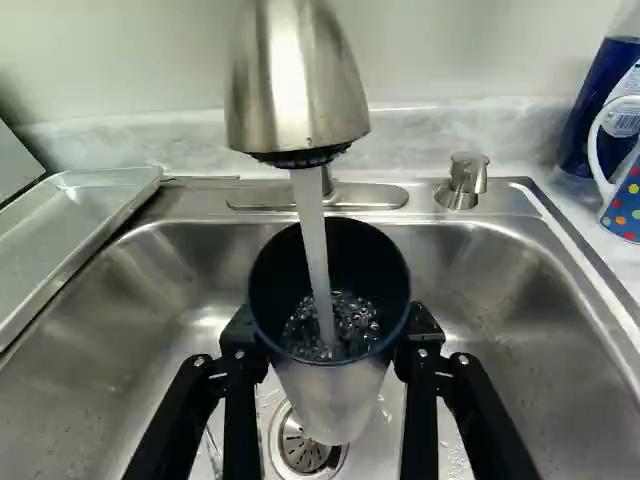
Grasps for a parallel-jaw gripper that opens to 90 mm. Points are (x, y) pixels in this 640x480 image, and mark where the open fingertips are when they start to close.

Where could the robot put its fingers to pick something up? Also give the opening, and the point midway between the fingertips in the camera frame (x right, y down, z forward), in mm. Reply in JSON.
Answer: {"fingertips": [[428, 176], [501, 180]], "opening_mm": 86, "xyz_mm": [170, -89, 298]}

